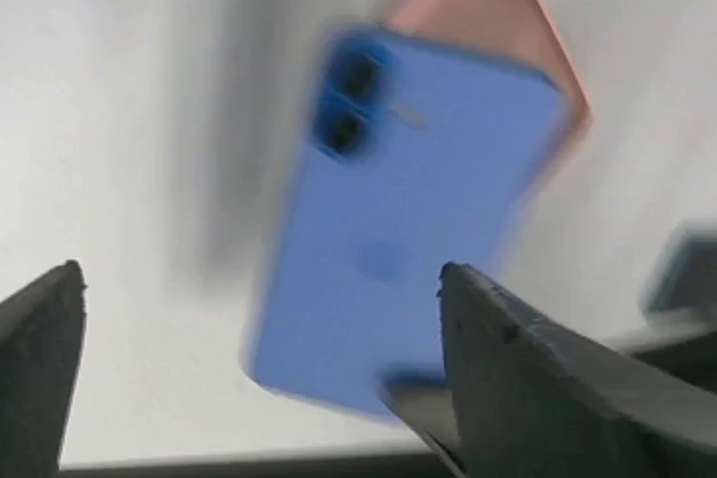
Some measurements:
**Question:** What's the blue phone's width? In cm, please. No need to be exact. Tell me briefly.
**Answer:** 7 cm wide.

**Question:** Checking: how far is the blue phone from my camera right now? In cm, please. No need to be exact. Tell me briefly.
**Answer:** Depth: 22 cm.

